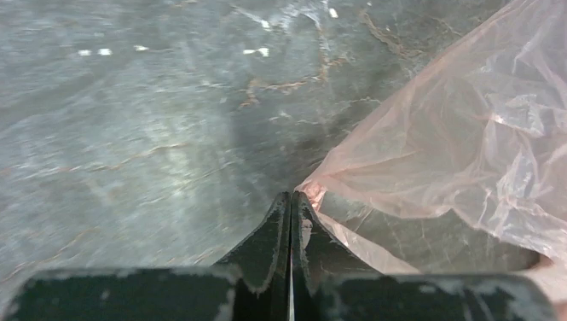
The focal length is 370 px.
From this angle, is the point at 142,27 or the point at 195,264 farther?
the point at 195,264

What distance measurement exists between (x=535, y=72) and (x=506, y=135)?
0.029 m

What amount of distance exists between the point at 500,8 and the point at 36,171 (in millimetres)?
202

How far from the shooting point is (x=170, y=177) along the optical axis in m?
0.156

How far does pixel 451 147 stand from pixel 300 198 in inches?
2.93

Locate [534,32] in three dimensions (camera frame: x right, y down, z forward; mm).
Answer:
(107, -55, 152)

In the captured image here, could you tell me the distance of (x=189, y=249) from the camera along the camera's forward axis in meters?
0.165

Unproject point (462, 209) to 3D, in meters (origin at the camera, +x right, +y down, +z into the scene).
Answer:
(0.084, 0.023, 0.170)

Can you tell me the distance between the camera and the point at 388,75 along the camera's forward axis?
15.2 cm

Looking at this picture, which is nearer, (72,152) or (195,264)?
(72,152)

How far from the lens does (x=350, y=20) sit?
14.5 cm

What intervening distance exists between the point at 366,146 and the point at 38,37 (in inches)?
5.30

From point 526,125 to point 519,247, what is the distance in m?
0.062

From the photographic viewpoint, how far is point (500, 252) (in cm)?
17.9

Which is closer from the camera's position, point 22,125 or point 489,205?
point 22,125

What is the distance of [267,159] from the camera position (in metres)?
0.157

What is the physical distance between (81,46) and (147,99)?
0.030 metres

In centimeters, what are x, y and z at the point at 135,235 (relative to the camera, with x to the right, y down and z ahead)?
(-6.4, 3.2, 16.1)

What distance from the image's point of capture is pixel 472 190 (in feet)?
0.548

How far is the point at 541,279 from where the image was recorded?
183 millimetres

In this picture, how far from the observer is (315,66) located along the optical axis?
0.488ft
